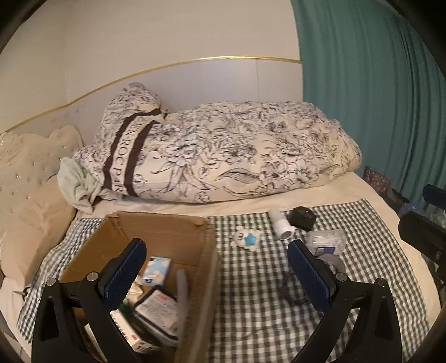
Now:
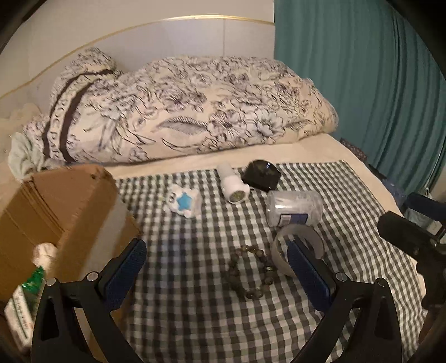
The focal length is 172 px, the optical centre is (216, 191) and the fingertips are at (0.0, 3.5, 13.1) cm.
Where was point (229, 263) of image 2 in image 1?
[282, 282]
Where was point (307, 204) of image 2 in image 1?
[335, 239]
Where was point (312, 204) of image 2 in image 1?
[339, 239]
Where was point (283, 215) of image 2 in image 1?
[318, 248]
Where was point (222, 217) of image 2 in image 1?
[275, 250]
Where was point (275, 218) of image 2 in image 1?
[312, 250]
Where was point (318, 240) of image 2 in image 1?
[342, 265]
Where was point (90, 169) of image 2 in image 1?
[197, 221]
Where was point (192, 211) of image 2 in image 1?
[255, 246]
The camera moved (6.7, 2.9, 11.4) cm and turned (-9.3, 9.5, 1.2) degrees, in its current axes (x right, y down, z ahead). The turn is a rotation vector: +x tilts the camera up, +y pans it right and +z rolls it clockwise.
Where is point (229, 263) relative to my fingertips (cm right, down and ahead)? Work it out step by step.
In image 1: (282, 282)
Lens distortion: too large to triangulate
Estimated depth ≈ 23.5 cm
Right of the camera ≈ 2.0 cm
Down from the camera ≈ 10.4 cm
Offset = (right, down, depth) - fingertips = (2.0, 10.4, 23.5) - (0.0, 3.5, 13.1) = (2.0, 6.9, 10.4) cm
Between the fingers? no
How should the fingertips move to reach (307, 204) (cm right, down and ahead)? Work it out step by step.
In image 1: (335, 239)
Lens distortion: too large to triangulate
Estimated depth ≈ 24.8 cm
Right of the camera ≈ 14.7 cm
Down from the camera ≈ 2.0 cm
Offset = (right, down, depth) - fingertips = (14.7, 2.0, 24.8) - (0.0, 3.5, 13.1) = (14.7, -1.5, 11.7) cm
Between the fingers? no
